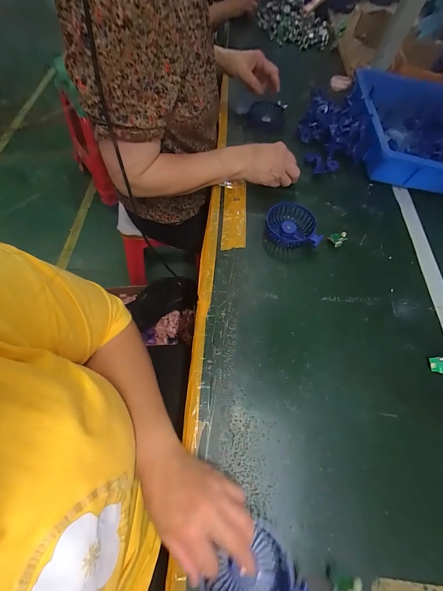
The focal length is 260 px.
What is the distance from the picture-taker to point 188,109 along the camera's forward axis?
44.8cm

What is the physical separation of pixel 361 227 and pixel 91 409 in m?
0.522

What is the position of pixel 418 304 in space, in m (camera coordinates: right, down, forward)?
(0.329, 0.015, 0.434)

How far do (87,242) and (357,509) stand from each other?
1.362 meters

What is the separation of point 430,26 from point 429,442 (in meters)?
1.143

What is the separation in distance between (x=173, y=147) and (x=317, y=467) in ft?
1.906

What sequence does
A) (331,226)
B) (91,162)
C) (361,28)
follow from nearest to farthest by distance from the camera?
(331,226) → (361,28) → (91,162)

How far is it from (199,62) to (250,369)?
1.572 ft

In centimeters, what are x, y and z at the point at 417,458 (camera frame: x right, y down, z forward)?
(24.9, 20.6, 32.9)

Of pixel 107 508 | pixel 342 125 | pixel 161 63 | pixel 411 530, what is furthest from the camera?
pixel 342 125

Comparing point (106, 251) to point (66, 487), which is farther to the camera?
point (106, 251)

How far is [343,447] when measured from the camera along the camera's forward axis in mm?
335

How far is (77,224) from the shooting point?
1.251 meters

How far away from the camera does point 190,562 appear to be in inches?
9.70

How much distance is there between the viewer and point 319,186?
55.8cm

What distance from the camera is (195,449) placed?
0.325 metres

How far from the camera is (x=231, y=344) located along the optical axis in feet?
1.281

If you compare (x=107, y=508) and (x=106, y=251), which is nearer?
(x=107, y=508)

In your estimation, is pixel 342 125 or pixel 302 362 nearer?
pixel 302 362

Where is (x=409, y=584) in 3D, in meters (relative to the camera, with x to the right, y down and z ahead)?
(0.201, 0.309, 0.278)

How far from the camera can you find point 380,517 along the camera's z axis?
0.995 feet

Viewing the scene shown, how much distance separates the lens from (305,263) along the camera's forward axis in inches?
18.48

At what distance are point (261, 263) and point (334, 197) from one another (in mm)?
230
